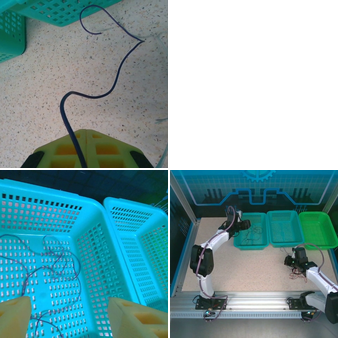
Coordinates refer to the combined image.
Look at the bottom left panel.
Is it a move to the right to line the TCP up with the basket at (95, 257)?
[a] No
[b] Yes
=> b
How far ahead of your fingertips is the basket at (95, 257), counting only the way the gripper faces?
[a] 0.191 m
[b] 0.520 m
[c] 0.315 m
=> a
